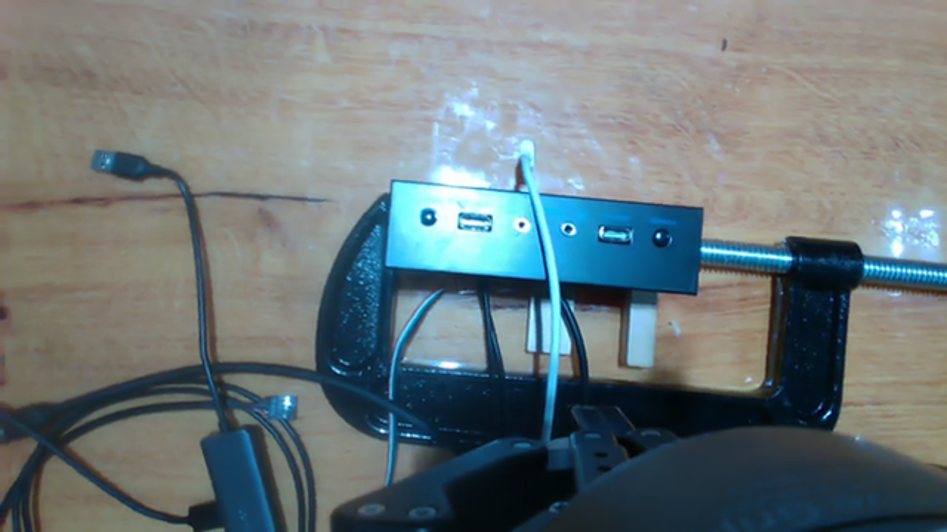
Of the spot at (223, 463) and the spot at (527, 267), the spot at (223, 463) is lower.
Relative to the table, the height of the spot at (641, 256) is 3.1 inches.
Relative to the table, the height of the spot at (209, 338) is 0.0 inches.
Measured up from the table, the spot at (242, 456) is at 0.7 inches.
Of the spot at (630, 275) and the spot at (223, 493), the spot at (223, 493) is lower.
